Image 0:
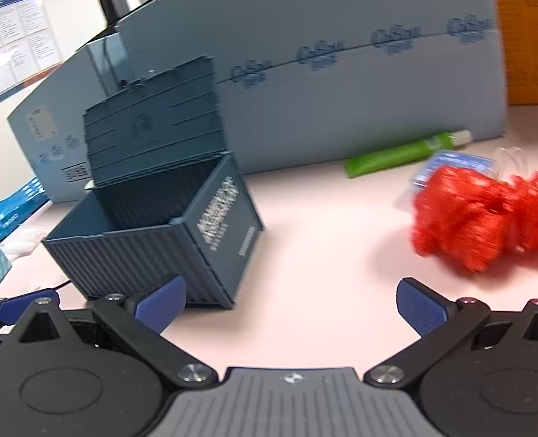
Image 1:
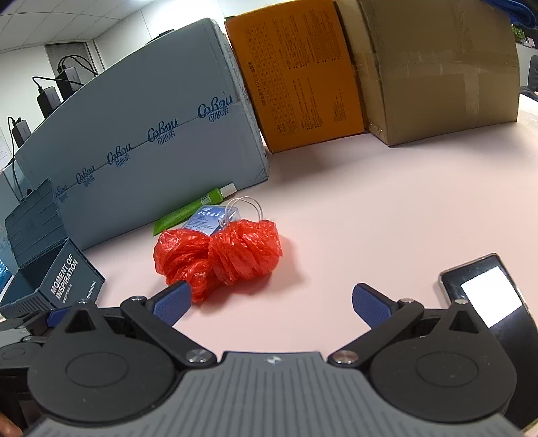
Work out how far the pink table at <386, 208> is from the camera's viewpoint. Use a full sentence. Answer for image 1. The camera sees the pink table at <386, 208> at a depth of 27.4 centimeters.
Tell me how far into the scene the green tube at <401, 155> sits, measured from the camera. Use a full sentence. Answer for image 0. The picture puts the green tube at <401, 155> at a depth of 35.6 centimeters.
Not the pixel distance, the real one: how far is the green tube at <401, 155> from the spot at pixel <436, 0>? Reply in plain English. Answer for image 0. Straight-line distance, the green tube at <401, 155> to the spot at pixel <436, 0>: 18.7 centimeters.
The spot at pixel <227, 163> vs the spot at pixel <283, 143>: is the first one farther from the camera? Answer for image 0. no
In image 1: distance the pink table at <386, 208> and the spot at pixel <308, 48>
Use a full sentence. Measured point to point, the pink table at <386, 208> and the spot at pixel <308, 48> are 32.0 centimeters apart.
